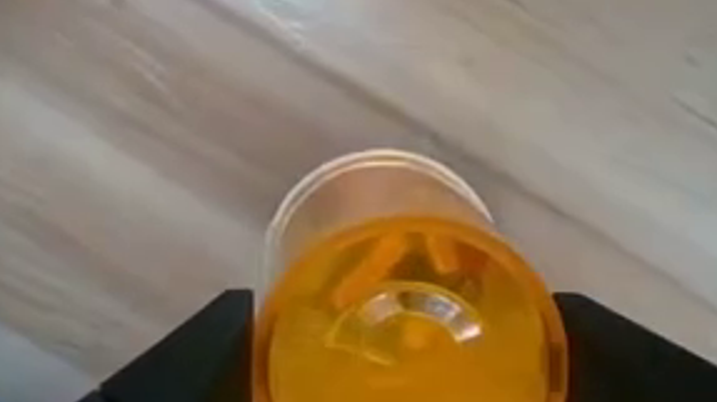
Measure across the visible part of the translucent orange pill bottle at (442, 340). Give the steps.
Real span ~ 3.5 cm
Endpoints: (259, 317), (564, 356)
Apparent span = sqrt((564 - 259)**2 + (356 - 317)**2) = 307 px
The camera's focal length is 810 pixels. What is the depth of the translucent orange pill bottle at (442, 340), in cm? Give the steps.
Distance = focal length * real span / apparent span = 810 * 3.5 / 307 = 9.2 cm
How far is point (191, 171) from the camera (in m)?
0.16
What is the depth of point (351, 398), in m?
0.09
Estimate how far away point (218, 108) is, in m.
0.16
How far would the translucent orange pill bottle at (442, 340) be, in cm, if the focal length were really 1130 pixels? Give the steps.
Distance = focal length * real span / apparent span = 1130 * 3.5 / 307 = 12.9 cm
